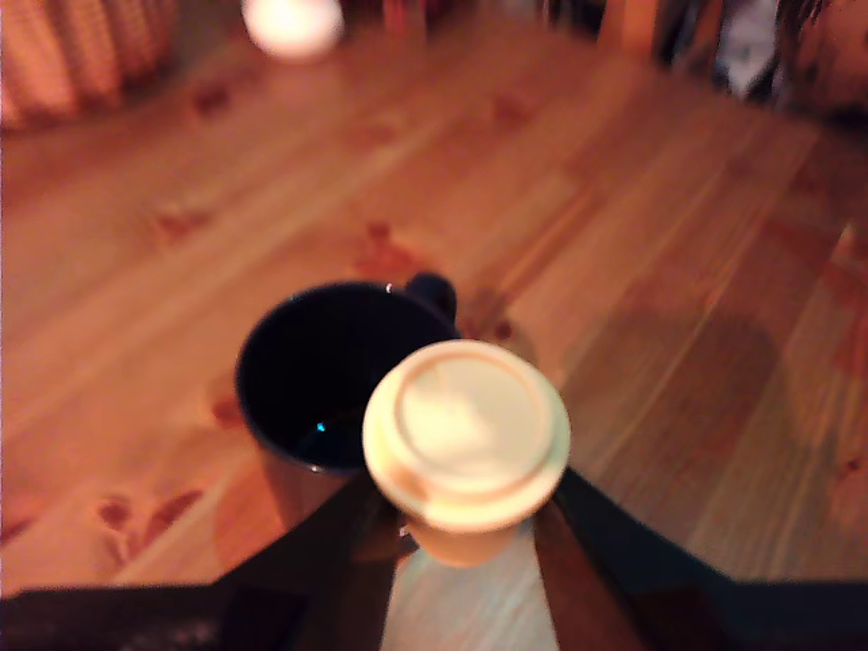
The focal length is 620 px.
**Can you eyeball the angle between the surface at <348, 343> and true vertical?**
About 1 degree.

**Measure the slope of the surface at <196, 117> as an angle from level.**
About 0 degrees.

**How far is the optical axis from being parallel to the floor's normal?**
About 39 degrees.

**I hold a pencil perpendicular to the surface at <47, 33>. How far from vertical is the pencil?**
About 86 degrees.

